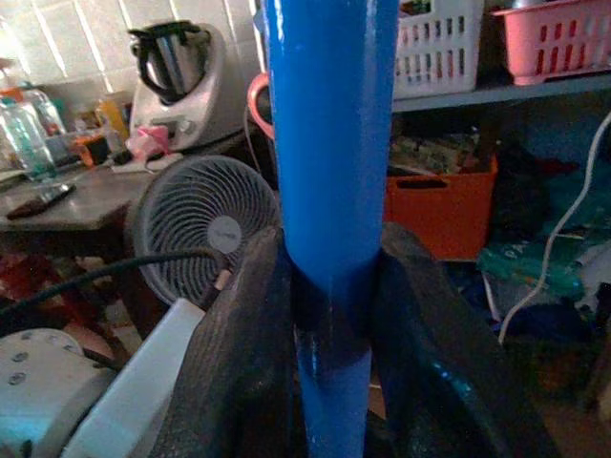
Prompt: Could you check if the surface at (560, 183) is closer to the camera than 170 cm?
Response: Yes

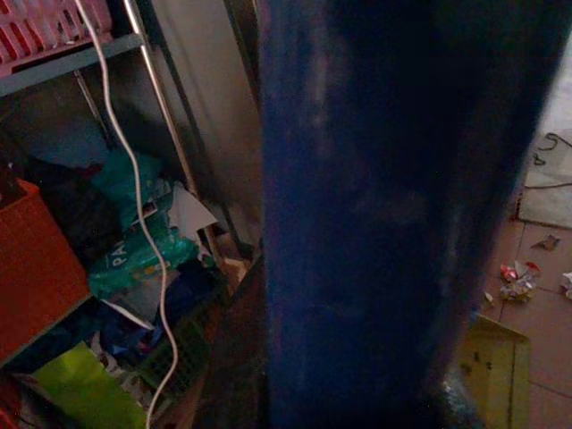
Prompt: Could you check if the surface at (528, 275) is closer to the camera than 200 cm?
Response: Yes

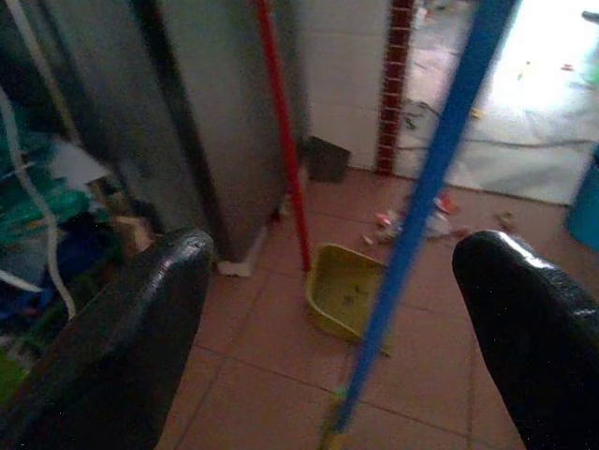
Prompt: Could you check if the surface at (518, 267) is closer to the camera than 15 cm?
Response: Yes

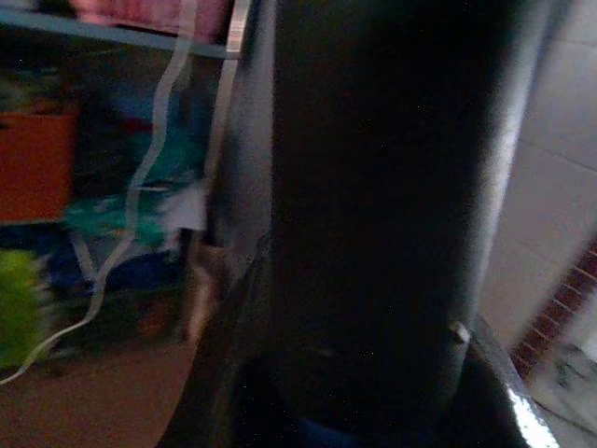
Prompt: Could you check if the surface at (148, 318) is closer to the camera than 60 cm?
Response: No

